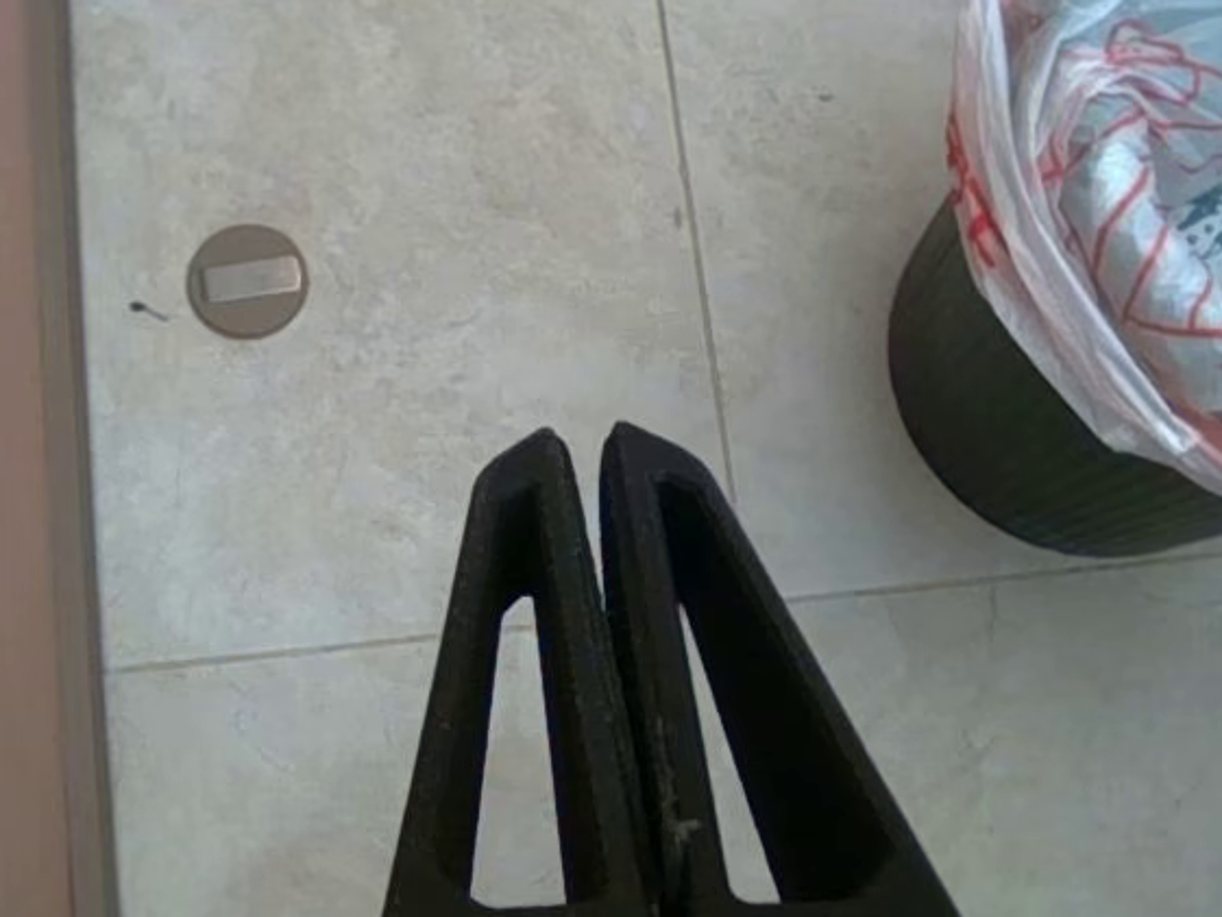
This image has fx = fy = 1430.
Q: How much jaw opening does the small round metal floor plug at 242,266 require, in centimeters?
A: I'd estimate 5.9 cm.
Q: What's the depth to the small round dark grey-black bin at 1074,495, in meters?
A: It's 0.578 m away.
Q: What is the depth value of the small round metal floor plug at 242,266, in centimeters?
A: Its depth is about 70.4 cm.
